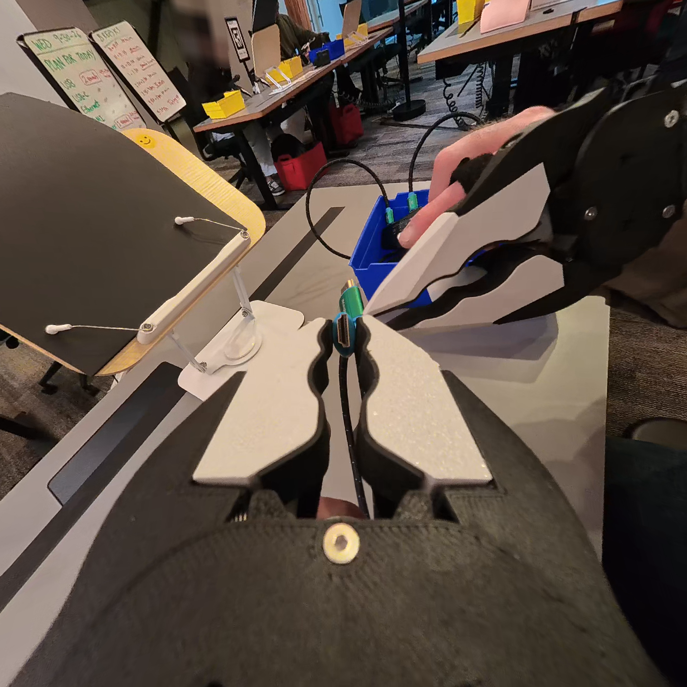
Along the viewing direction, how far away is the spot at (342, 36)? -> About 2.775 meters.
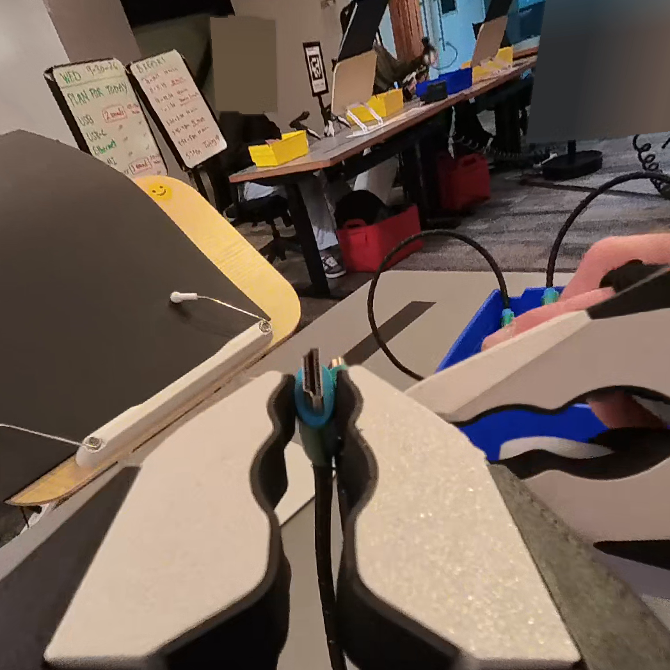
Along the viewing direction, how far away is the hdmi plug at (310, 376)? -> About 0.127 meters.
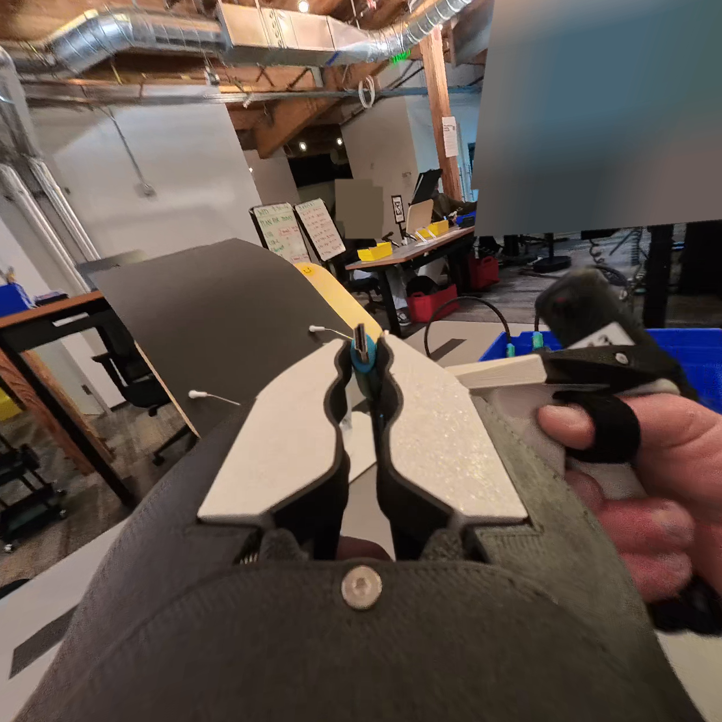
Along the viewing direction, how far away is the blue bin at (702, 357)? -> About 0.441 meters.
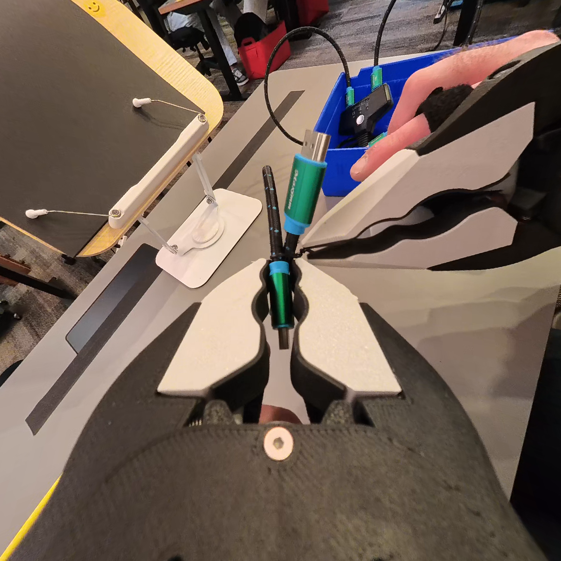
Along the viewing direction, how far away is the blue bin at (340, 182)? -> About 0.393 meters.
